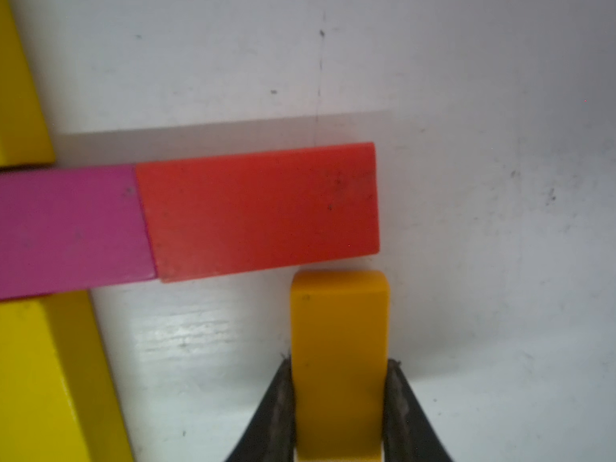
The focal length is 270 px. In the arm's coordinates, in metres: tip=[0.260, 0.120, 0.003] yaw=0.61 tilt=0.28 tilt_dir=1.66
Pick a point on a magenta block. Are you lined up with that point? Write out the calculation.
Magenta block: pixel (48, 230)
Where the gripper would land: (346, 377)
Error right in the image: about -0.070 m
Error up in the image: about 0.056 m
Image right, in the arm's axes = (cos(yaw), sin(yaw)) = (cos(0.61), sin(0.61)) = (0.820, 0.573)
Image up, in the arm's axes = (-sin(yaw), cos(yaw)) = (-0.573, 0.820)
Move = error right * image right + error up * image up = -0.070 * (0.820, 0.573) + 0.056 * (-0.573, 0.820) = (-0.089, 0.006) m
Target = tip + move = (0.260, 0.120) + (-0.089, 0.006) = (0.171, 0.126) m
Length of the move = sqrt((-0.089)^2 + 0.006^2) = 0.089 m
Lined up (within 0.02 m)? 0.089 >= 0.02, so no
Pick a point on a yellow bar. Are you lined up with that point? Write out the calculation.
Yellow bar: pixel (340, 301)
Where the gripper would land: (346, 377)
Error right in the image: about -0.005 m
Error up in the image: about 0.034 m
Image right, in the arm's axes = (cos(yaw), sin(yaw)) = (cos(0.61), sin(0.61)) = (0.820, 0.573)
Image up, in the arm's axes = (-sin(yaw), cos(yaw)) = (-0.573, 0.820)
Move = error right * image right + error up * image up = -0.005 * (0.820, 0.573) + 0.034 * (-0.573, 0.820) = (-0.024, 0.025) m
Target = tip + move = (0.260, 0.120) + (-0.024, 0.025) = (0.236, 0.145) m
Length of the move = sqrt((-0.024)^2 + 0.025^2) = 0.035 m
Lined up (within 0.02 m)? 0.035 >= 0.02, so no
